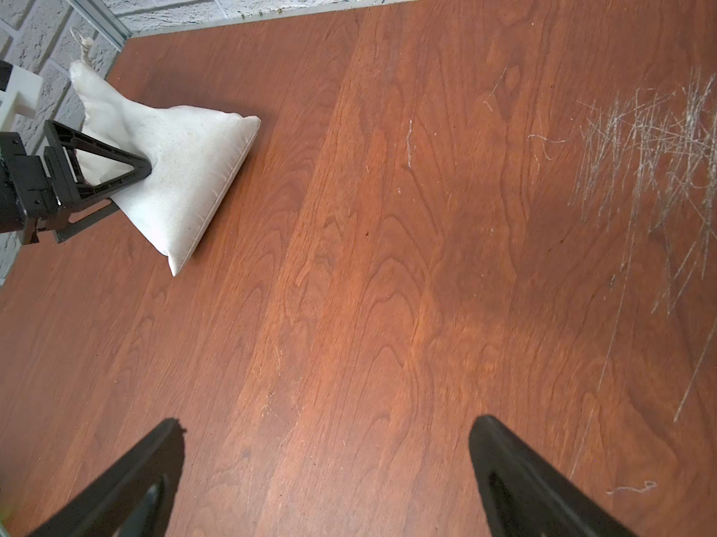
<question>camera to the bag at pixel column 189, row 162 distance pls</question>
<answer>Its depth is about 12.0 inches.</answer>
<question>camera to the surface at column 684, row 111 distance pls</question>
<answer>Its depth is about 10.1 inches.</answer>
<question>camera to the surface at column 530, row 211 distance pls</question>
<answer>Its depth is about 10.5 inches.</answer>
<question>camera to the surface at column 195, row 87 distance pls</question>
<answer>Its depth is about 17.5 inches.</answer>
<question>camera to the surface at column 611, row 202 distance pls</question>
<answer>Its depth is about 9.9 inches.</answer>
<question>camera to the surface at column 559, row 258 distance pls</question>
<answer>Its depth is about 9.9 inches.</answer>
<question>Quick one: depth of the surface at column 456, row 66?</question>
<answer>Estimated at 12.8 inches.</answer>
